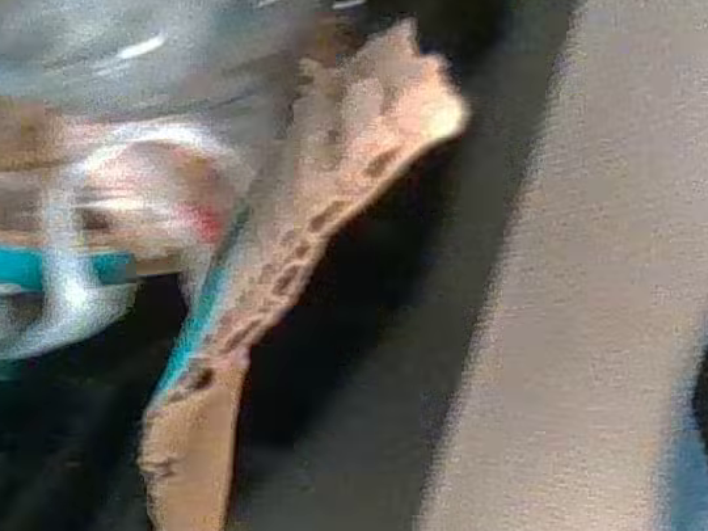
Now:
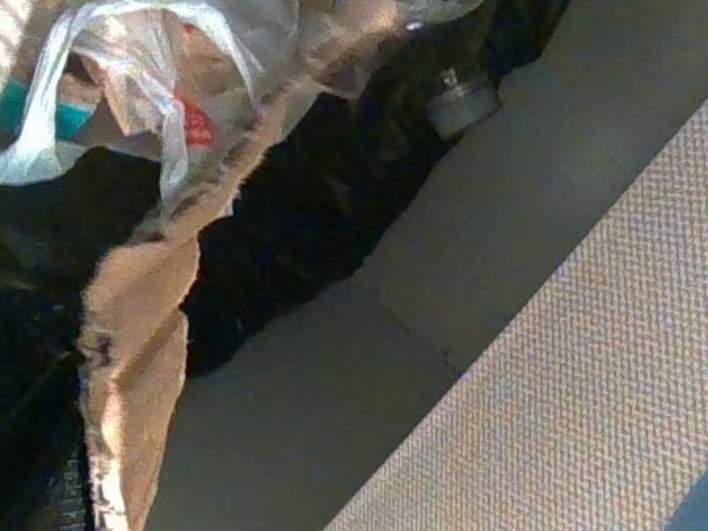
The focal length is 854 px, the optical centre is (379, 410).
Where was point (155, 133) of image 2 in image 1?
[170, 249]
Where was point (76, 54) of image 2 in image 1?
[85, 210]
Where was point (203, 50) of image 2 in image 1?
[195, 156]
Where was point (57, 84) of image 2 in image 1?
[79, 241]
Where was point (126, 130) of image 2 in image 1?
[154, 255]
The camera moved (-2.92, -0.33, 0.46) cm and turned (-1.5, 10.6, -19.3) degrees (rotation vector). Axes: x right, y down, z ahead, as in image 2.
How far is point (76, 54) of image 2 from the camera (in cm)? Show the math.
Same point in image 1: (85, 210)
Lens distortion: small
Corrected for the turn = (85, 210) rotated by (1.5, -10.6, 19.3) degrees = (-9, 48)
Shift in x = -9 − 76 = -85 px
Pixels from centre = -9 − 379 = -388 px
Depth = (focal length × move right − pixels from centre × move ahead) ÷ shift = (854 × (-2.92) − (-388) × 0.46) ÷ (-85) = (-2493.68 − (-178.48)) ÷ (-85) = -2315.2 ÷ (-85) = 27.2 cm
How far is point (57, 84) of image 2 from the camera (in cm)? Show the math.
Same point in image 1: (79, 241)
Lens distortion: small
Corrected for the turn = (79, 241) rotated by (1.5, -10.6, 19.3) degrees = (-26, 78)
Shift in x = -26 − 57 = -83 px
Pixels from centre = -26 − 379 = -405 px
Depth = (focal length × move right − pixels from centre × move ahead) ÷ shift = (854 × (-2.92) − (-405) × 0.46) ÷ (-83) = (-2493.68 − (-186.3)) ÷ (-83) = -2307.38 ÷ (-83) = 27.8 cm
